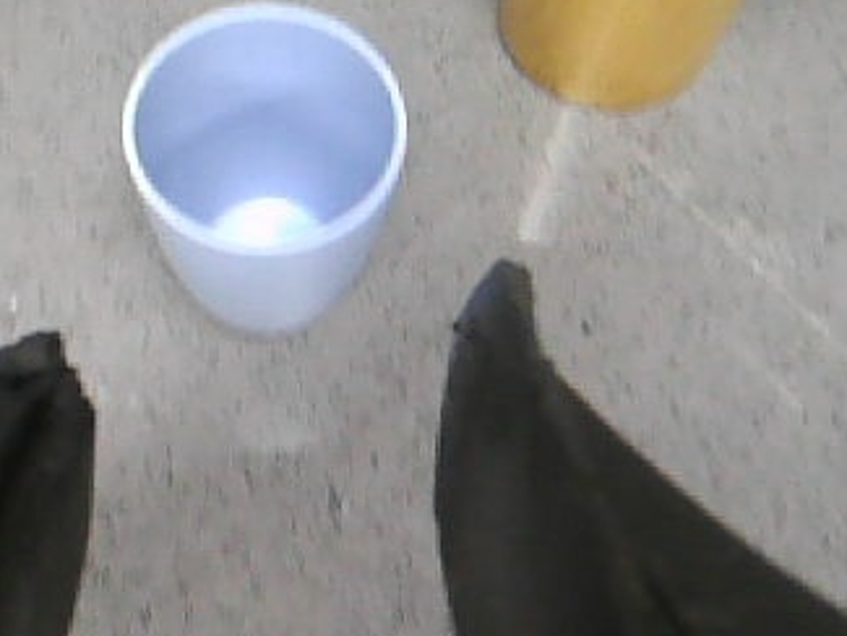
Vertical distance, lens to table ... 0.41 m
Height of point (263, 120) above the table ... 0.05 m
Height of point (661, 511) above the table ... 0.32 m
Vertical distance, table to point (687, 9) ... 0.07 m
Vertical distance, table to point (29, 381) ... 0.31 m
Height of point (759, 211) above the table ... 0.00 m
